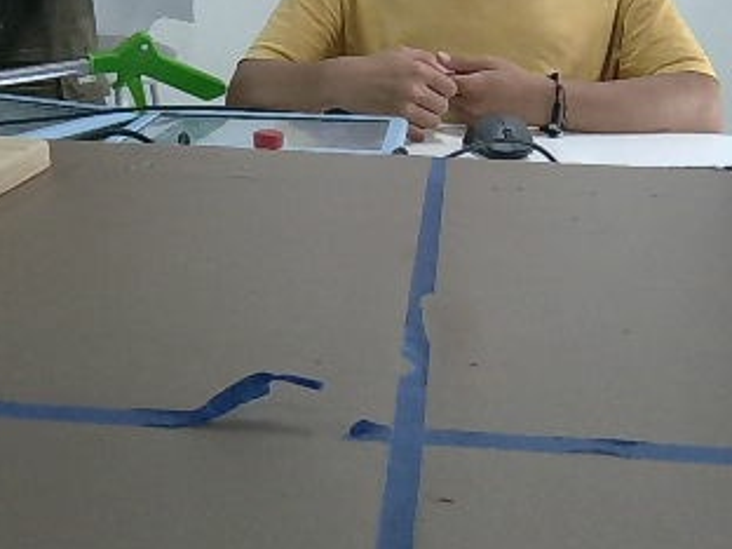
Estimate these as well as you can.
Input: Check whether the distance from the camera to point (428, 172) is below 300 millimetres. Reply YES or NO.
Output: NO
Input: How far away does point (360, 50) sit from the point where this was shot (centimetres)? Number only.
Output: 150.6
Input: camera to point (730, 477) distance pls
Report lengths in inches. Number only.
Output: 12.4
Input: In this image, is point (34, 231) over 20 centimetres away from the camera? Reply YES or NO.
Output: YES
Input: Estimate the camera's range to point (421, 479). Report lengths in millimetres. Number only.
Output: 309
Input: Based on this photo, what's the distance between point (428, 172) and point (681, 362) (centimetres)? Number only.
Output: 29.6
